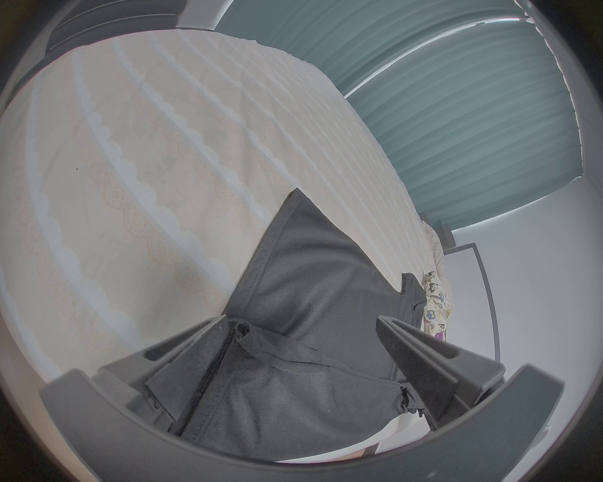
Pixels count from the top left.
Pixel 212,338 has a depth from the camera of 0.075 m.
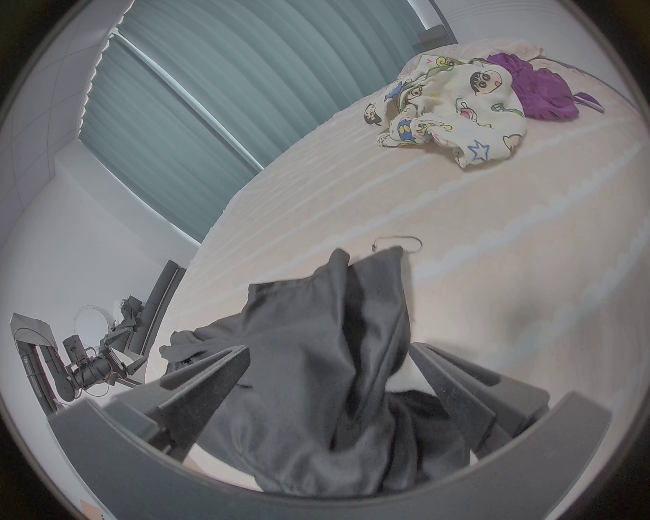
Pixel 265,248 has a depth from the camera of 0.322 m.
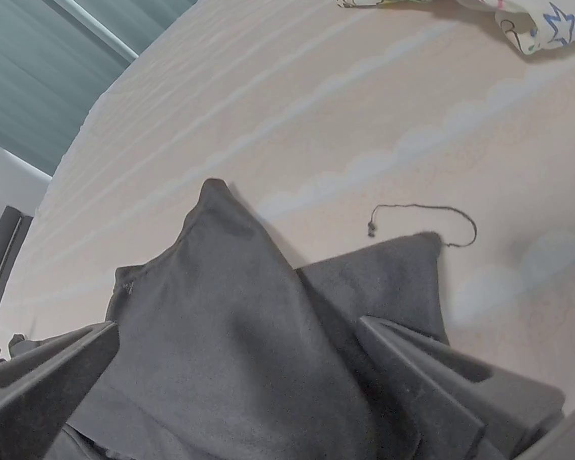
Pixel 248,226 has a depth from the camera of 0.150 m.
